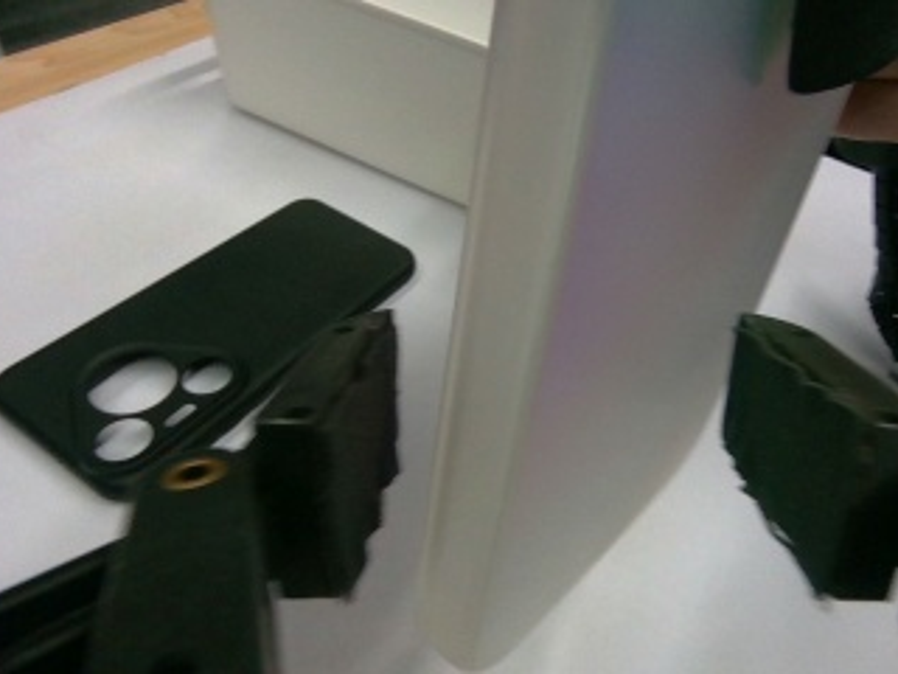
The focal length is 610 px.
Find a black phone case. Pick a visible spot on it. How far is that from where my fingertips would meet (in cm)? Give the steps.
Where the fingertips would meet: at (559, 378), depth ≈ 11.4 cm
Black phone case: at (307, 271), depth ≈ 27.9 cm
Ahead = object depth - fingertip depth = 27.9 - 11.4 = 16.5 cm
Right of the fingertips ≈ -10.2 cm
Down from the fingertips ≈ -3.8 cm
Total distance = sqrt(ahead^2 + right^2 + down^2) = sqrt(16.5^2 + (-10.2)^2 + (-3.8)^2) = 19.8 cm
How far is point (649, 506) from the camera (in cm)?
23.4
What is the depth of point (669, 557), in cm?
22.2
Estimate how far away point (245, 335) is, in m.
0.248
